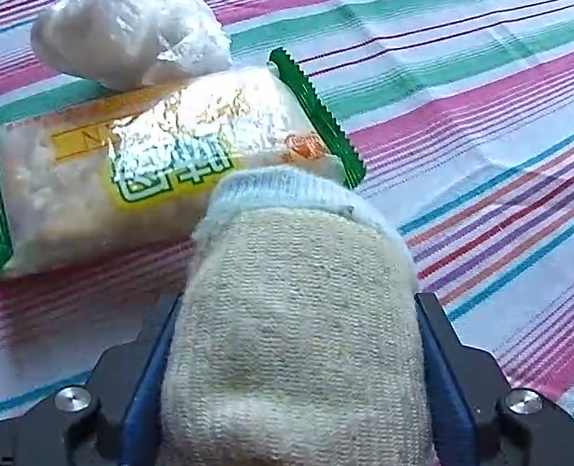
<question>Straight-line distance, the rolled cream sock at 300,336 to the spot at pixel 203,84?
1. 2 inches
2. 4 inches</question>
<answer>2</answer>
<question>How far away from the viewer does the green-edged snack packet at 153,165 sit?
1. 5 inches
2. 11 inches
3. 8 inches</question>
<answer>1</answer>
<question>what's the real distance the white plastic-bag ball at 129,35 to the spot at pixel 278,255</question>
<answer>3 inches</answer>
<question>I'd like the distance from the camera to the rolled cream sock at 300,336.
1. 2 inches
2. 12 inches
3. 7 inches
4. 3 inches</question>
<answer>4</answer>
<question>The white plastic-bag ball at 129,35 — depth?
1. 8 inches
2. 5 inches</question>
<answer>2</answer>
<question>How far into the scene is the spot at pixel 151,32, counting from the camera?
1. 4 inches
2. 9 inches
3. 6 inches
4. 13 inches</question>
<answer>3</answer>
